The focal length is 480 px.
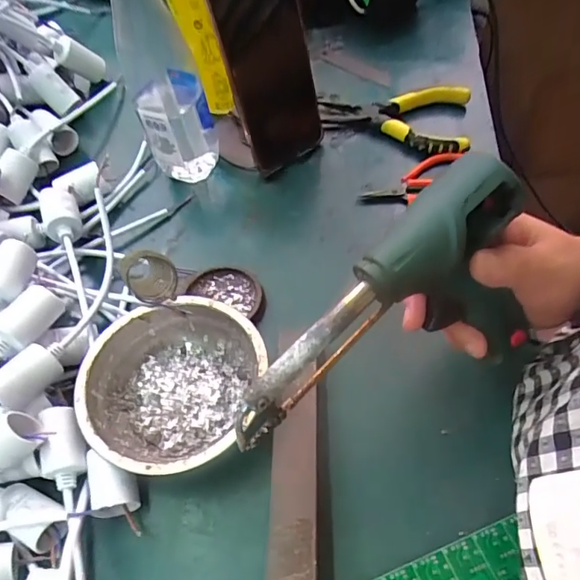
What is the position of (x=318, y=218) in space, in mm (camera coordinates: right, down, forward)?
(27, -61, 448)

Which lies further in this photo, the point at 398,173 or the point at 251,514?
the point at 398,173

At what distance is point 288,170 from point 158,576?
351 millimetres

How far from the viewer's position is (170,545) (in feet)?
0.999

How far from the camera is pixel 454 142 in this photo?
440 mm

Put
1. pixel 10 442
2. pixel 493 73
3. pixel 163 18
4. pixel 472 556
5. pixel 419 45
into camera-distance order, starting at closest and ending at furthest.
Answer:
pixel 472 556 → pixel 10 442 → pixel 163 18 → pixel 419 45 → pixel 493 73

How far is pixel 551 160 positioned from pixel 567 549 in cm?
83.6

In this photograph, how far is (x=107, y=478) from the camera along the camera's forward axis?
1.002ft

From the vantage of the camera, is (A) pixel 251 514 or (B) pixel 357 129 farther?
(B) pixel 357 129

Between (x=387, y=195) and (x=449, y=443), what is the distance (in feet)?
0.736

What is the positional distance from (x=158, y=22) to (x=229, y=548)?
0.391 meters

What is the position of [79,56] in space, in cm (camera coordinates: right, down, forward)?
(-21.3, -23.3, 55.0)

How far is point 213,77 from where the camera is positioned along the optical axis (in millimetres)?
485

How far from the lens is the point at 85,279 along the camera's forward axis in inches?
17.49

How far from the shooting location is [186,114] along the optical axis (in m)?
0.451

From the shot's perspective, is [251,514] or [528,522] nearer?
[528,522]

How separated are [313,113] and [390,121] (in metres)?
0.110

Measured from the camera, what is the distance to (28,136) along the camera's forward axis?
0.494 m

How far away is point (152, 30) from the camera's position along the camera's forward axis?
41.5 centimetres

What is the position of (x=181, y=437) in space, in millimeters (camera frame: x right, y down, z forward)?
(-75, 104, 329)

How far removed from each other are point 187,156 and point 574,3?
1.920ft

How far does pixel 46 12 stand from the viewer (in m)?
0.600

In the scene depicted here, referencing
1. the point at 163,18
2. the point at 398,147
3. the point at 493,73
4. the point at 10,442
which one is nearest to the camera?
the point at 10,442
